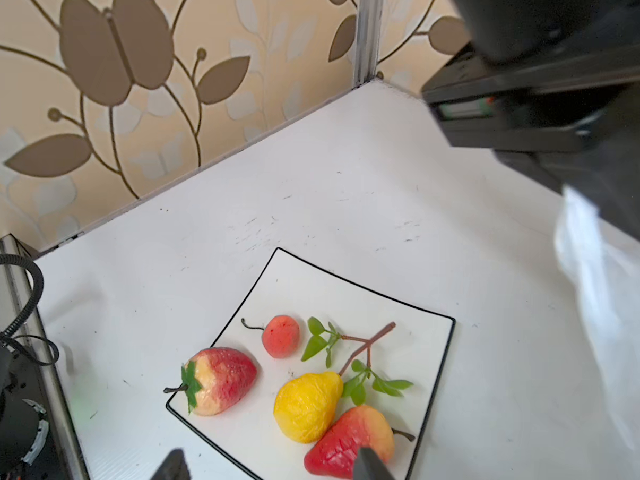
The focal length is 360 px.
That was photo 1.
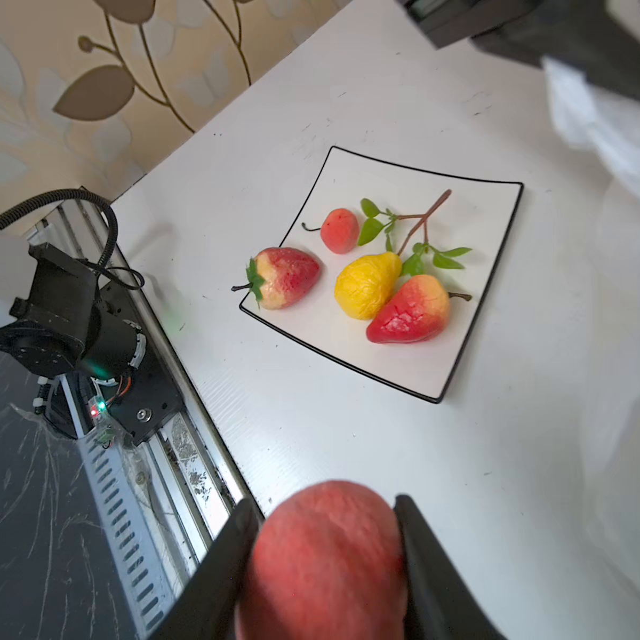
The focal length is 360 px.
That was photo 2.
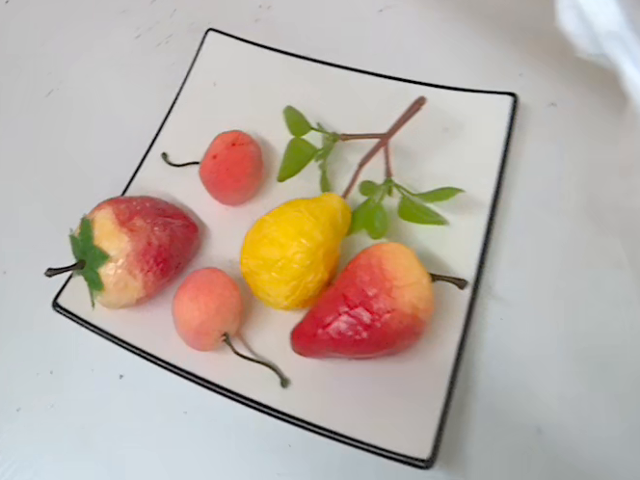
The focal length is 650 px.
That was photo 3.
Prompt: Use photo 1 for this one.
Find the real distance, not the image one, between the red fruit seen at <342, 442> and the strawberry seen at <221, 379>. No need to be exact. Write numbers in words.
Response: Eleven centimetres.

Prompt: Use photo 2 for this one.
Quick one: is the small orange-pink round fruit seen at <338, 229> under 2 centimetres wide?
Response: Nope.

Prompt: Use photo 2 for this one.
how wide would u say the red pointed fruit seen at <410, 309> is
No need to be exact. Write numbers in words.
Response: Six centimetres.

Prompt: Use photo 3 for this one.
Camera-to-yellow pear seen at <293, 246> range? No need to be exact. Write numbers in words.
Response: Thirty-three centimetres.

